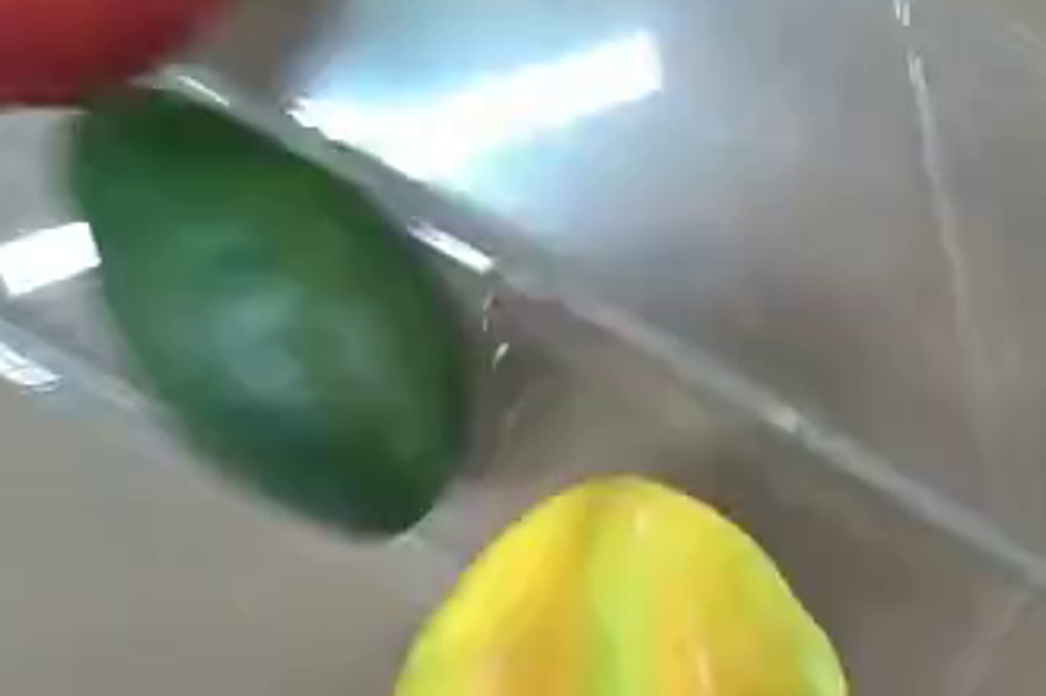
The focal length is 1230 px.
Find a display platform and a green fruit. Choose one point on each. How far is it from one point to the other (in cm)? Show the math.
Display platform: at (1006, 249), depth: about 30.5 cm
Green fruit: at (275, 344), depth: about 21.7 cm
Difference in the image plane: about 15.5 cm
Depth difference = 30.5 - 21.7 = 8.8 cm
Distance = sqrt(difference in the image plane^2 + depth difference^2) = sqrt(15.5^2 + 8.8^2) = 17.8 cm
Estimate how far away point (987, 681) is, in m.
0.332
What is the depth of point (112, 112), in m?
0.227
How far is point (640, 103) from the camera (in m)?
0.291
